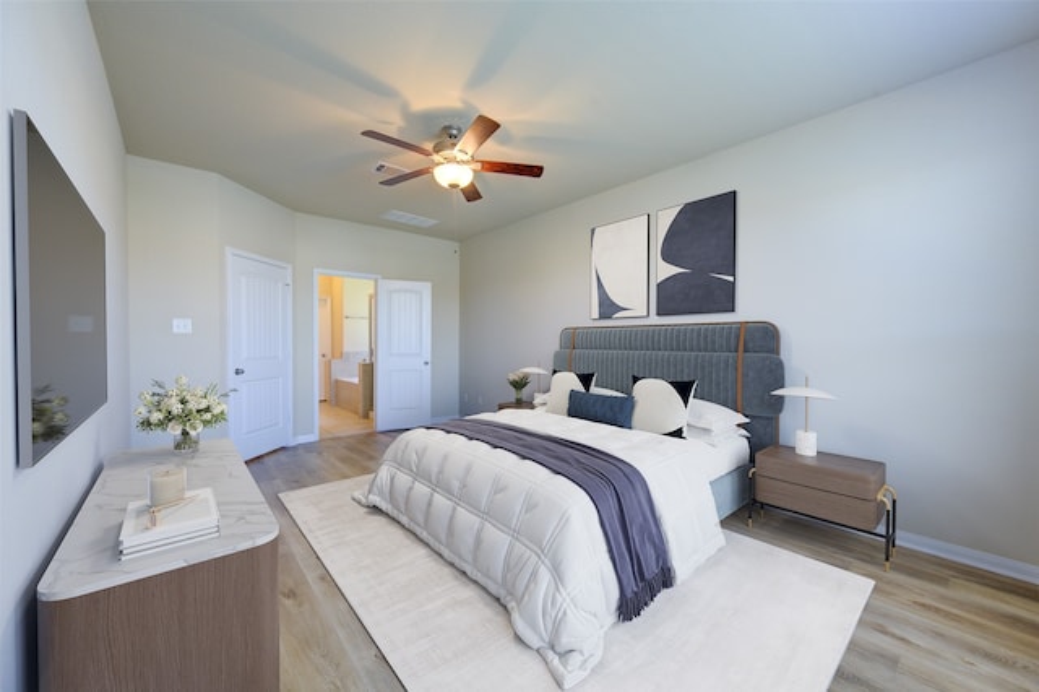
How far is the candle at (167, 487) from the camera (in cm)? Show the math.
Edges: (167, 467), (167, 505)
Real size ≈ 12.6 cm
Apparent size = 505 - 467 = 38 px
Focal length ≈ 410 px
Distance = focal length · real size / apparent size = 410 · 12.6 / 38 = 135.9 cm
